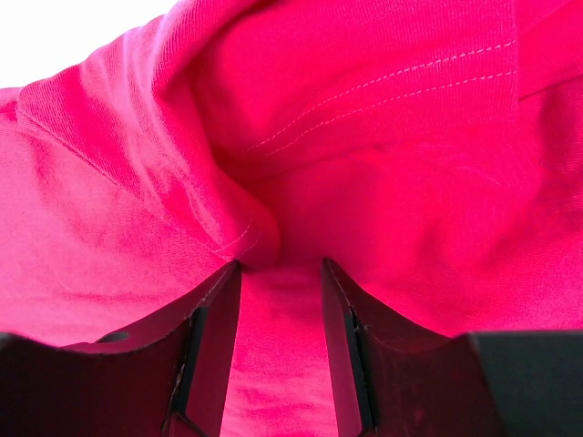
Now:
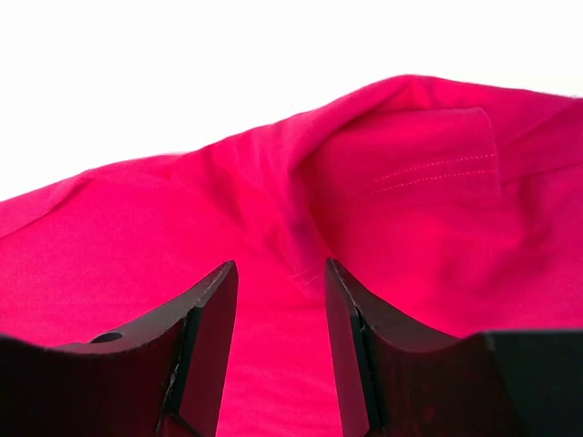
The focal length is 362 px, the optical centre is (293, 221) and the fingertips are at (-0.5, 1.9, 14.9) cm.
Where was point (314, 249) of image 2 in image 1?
[236, 214]
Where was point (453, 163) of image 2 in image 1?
[440, 66]
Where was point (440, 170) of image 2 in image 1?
[419, 81]
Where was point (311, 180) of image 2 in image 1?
[210, 108]
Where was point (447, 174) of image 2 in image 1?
[431, 86]
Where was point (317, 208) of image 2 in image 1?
[232, 154]
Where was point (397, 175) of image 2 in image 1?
[348, 94]
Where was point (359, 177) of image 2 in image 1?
[287, 102]
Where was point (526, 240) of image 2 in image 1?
[551, 188]
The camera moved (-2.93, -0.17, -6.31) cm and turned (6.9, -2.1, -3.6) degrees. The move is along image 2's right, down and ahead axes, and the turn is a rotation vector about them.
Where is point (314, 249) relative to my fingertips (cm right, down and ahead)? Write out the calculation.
Match in image 1: (236, 214)
Lens distortion: small
With the camera's turn undone = (236, 214) rotated by (-6.9, 2.1, 3.6) degrees = (248, 254)
Parallax in x = 248 - 314 = -66 px
Pixels from centre = 248 - 293 = -45 px
Depth = (focal length × move right - pixels from centre × move ahead) / parallax = (362 × (-2.93) - (-45) × (-6.31)) / (-66) = (-1060.66 - 283.95) / (-66) = -1344.61 / (-66) = 20.4 cm
Right of the camera = (x - centre x) × depth / focal length = (314 - 293) × 20.4 / 362 = 1.2 cm
Down from the camera = (y - centre y) × depth / focal length = (249 - 221) × 20.4 / 362 = 1.6 cm
Offset = (right, down, depth) - fingertips = (1.2, 1.6, 20.4) - (-0.5, 1.9, 14.9) = (1.7, -0.3, 5.5) cm
If I closed now, would that point be between the fingertips? no
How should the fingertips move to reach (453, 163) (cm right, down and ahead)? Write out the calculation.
Match in image 1: (440, 66)
Lens distortion: small
With the camera's turn undone = (440, 66) rotated by (-6.9, 2.1, 3.6) degrees = (457, 123)
Parallax in y = 123 - 163 = -40 px
Pixels from centre = 123 - 221 = -98 px
Depth = (focal length × move down - pixels from centre × move ahead) / parallax = (362 × (-0.17) - (-98) × (-6.31)) / (-40) = (-61.54 - 618.38) / (-40) = -679.92 / (-40) = 17.0 cm
Right of the camera = (x - centre x) × depth / focal length = (453 - 293) × 17.0 / 362 = 7.5 cm
Down from the camera = (y - centre y) × depth / focal length = (163 - 221) × 17.0 / 362 = -2.7 cm
Offset = (right, down, depth) - fingertips = (7.5, -2.7, 17.0) - (-0.5, 1.9, 14.9) = (8.0, -4.6, 2.1) cm
If I closed now, would that point be between the fingertips? no
